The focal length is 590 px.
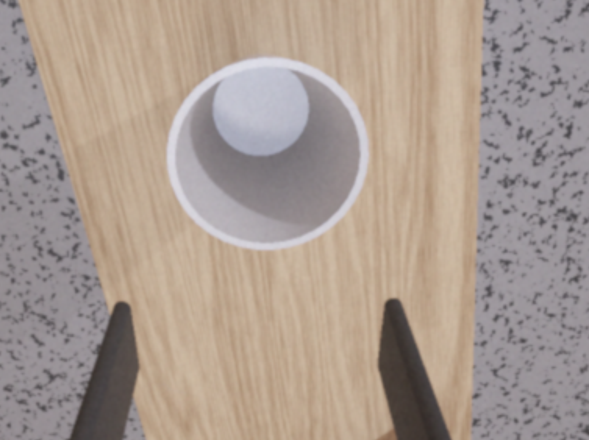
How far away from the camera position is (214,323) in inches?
14.14

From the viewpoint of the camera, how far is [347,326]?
0.368 metres

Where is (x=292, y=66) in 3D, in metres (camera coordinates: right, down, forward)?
(-0.001, -0.056, 0.216)

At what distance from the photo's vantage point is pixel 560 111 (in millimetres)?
322

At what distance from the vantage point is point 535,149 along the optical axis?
330 mm

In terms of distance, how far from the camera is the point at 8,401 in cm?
37.3

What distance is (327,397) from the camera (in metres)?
0.391

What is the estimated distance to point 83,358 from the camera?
36.3cm

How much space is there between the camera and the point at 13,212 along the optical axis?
1.043 ft
